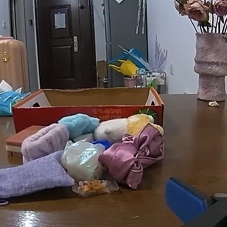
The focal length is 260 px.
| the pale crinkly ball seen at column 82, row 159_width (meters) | 0.054 |
